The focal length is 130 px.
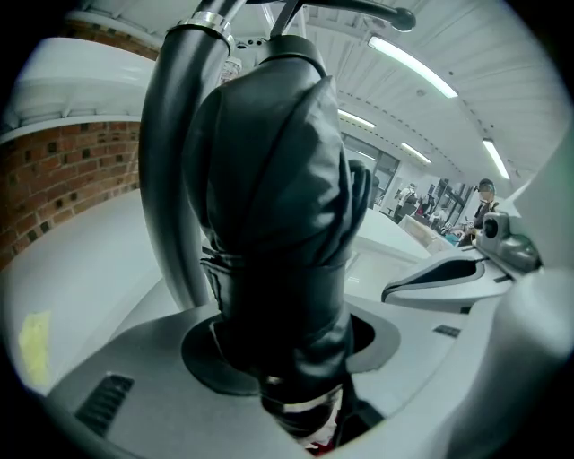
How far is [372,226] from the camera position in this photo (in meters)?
0.516

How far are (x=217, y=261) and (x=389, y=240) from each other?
55.0cm

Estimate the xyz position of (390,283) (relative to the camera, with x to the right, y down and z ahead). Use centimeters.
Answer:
(9.0, 4.9, 9.8)

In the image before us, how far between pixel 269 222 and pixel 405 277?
0.128m

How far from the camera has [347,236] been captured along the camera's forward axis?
2.74 inches

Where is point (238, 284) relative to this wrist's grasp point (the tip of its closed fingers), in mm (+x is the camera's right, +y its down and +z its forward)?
(-34, -24, -46)

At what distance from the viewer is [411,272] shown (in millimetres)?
101

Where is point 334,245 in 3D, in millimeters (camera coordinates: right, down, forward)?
(24, 9, 68)

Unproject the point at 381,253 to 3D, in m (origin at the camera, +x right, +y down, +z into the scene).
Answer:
(0.312, 0.084, 0.399)

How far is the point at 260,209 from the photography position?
6.1cm

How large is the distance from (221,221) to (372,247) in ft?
1.477

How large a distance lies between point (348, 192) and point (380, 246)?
0.419 meters

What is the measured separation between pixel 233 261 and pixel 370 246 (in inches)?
17.21

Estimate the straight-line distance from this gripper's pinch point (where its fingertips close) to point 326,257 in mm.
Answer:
59

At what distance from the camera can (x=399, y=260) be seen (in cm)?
40.6

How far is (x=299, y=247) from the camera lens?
0.210 feet

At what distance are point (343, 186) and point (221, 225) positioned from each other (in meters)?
0.067

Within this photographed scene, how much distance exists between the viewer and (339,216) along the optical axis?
0.216ft

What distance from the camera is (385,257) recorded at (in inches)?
16.13

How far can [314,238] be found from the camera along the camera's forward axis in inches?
2.56
